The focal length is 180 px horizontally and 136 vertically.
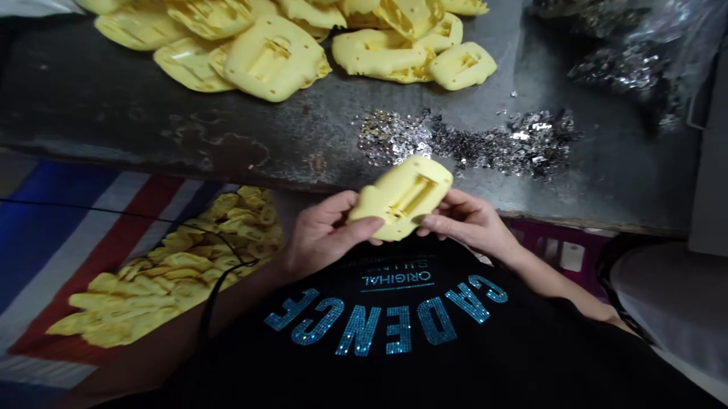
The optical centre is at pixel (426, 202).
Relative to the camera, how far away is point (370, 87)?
255 mm

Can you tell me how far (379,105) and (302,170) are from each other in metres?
0.155

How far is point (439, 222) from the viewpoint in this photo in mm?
178

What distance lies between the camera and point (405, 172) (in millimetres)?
160

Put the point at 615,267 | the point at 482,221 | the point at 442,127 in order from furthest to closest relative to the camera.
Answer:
the point at 615,267 > the point at 442,127 > the point at 482,221

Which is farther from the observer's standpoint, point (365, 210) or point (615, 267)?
point (615, 267)

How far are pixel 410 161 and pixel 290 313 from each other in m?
0.183

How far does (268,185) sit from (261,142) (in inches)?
2.82

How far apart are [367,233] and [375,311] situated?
8.2 centimetres

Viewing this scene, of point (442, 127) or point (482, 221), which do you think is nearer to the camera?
point (482, 221)

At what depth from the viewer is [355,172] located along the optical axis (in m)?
0.241

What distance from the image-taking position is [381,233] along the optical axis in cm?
18.3

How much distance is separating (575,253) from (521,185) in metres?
1.189

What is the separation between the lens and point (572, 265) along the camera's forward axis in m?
1.075

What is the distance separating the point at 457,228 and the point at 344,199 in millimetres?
114

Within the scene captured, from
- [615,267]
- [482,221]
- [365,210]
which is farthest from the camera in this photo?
[615,267]

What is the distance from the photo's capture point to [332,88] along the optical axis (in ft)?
0.806

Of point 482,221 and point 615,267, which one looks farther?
point 615,267

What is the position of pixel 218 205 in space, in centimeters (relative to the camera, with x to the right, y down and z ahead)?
(-90.0, 1.6, 79.5)

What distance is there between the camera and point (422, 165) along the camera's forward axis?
0.163 m

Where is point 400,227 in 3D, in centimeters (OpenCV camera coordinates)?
(-2.7, 3.3, 18.5)

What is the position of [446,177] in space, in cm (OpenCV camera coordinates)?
(1.8, -3.2, 17.5)

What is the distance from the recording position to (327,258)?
0.545 ft
